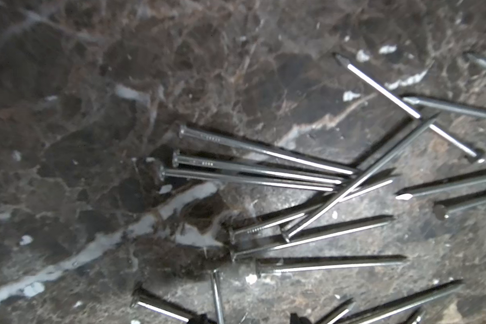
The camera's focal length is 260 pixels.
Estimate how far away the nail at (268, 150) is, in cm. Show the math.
Actual span ≈ 6.9 cm
Edge pixels: (179, 130), (355, 171)
Span in the image = √((355 - 179)² + (171 - 130)²) = 181 px
Depth = focal length · actual span / span in the image = 260 · 6.9 / 181 = 9.9 cm
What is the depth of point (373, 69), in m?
0.095
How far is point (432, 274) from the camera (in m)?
0.130
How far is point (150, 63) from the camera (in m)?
0.084
